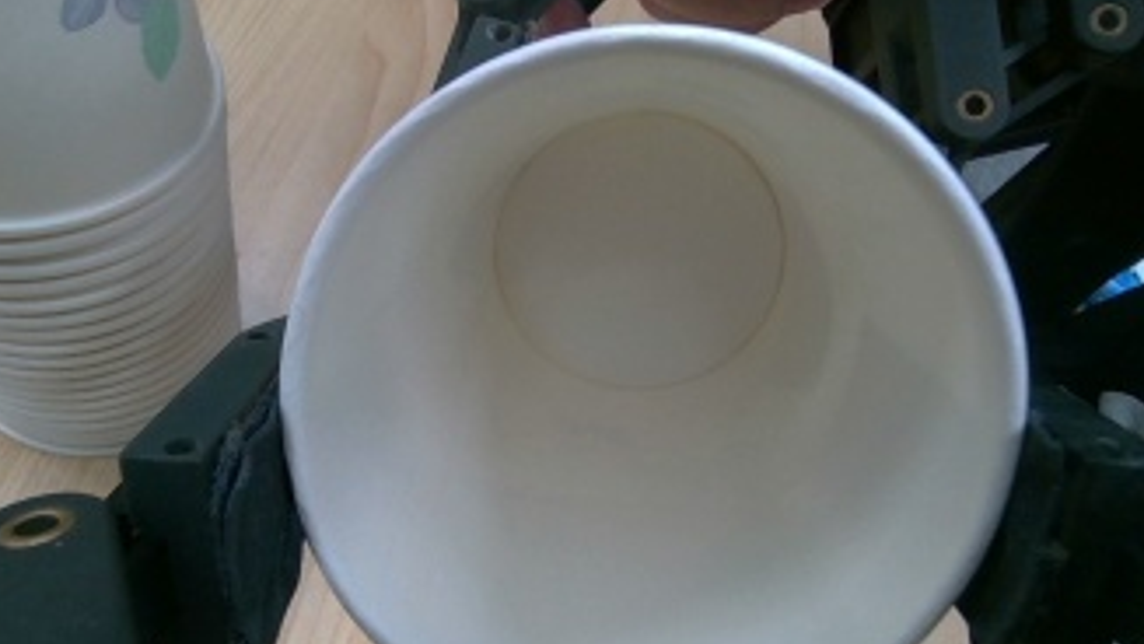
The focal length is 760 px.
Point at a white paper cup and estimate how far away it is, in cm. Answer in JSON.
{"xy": [655, 376], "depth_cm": 14.6}
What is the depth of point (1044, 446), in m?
0.071
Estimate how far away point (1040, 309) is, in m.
0.429
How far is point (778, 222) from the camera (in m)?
0.127
